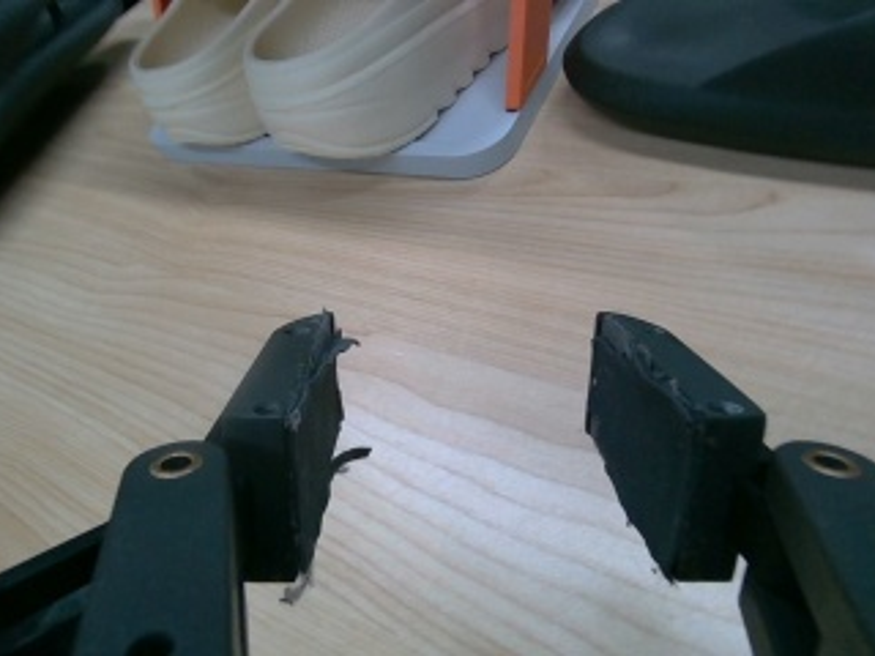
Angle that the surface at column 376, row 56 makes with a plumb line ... 18°
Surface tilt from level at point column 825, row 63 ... 66°
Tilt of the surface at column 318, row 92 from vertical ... 15°
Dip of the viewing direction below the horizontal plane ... 50°
